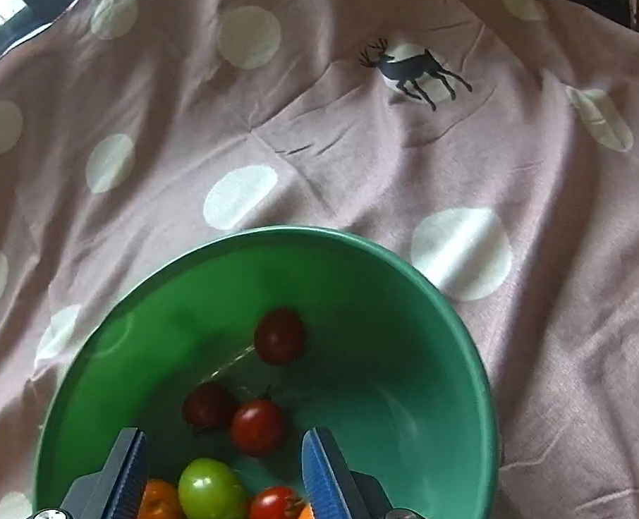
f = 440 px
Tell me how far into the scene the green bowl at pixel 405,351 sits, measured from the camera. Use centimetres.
19.6 cm

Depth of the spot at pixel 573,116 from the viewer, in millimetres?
278 mm

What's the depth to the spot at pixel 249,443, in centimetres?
20.0 cm

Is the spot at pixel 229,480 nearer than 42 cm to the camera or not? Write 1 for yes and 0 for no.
1

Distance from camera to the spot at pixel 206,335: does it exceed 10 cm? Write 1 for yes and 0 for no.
1

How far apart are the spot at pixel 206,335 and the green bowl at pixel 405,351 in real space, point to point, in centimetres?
11.5 cm

